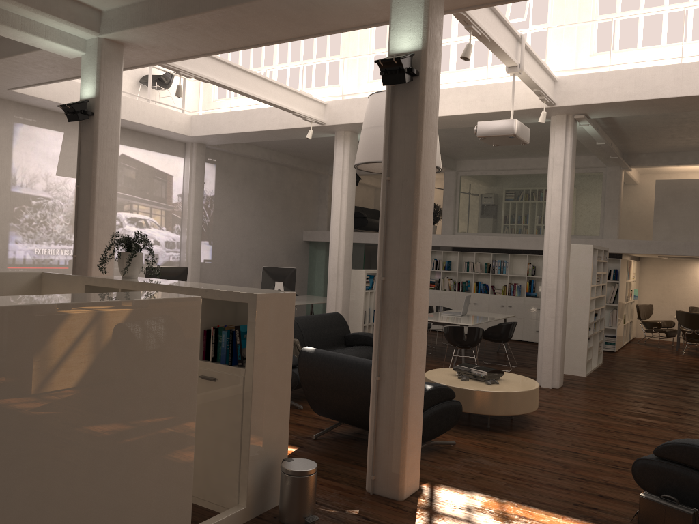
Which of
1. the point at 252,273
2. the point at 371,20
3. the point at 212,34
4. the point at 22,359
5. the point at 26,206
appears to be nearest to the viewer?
the point at 22,359

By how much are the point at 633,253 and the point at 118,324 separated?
14.5 meters

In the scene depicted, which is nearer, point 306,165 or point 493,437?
point 493,437

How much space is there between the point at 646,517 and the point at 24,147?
1257 centimetres

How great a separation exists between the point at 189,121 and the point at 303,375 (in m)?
9.72

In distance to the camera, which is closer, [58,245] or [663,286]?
[58,245]

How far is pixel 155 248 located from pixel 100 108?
7703mm

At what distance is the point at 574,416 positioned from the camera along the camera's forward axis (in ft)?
29.9

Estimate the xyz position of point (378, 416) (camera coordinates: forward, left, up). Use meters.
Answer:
(5.77, -0.28, -1.47)

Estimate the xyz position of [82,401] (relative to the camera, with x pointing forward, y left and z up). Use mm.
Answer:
(3689, 1628, -851)

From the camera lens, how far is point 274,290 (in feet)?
17.9

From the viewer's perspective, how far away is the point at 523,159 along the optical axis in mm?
17782

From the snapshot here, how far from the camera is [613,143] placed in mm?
14903

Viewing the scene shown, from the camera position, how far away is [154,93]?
15165 millimetres

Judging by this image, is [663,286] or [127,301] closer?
[127,301]

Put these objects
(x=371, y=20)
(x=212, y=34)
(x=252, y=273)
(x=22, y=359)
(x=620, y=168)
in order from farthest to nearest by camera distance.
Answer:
1. (x=252, y=273)
2. (x=620, y=168)
3. (x=212, y=34)
4. (x=371, y=20)
5. (x=22, y=359)

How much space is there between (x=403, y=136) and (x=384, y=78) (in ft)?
1.81

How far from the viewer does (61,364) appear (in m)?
3.56

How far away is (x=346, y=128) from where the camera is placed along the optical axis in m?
13.2

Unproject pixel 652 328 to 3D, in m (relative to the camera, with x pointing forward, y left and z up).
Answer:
(17.69, -8.85, -1.94)

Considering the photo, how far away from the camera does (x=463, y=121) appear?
1192cm

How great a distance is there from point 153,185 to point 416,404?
37.7 feet

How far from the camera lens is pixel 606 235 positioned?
54.4 feet
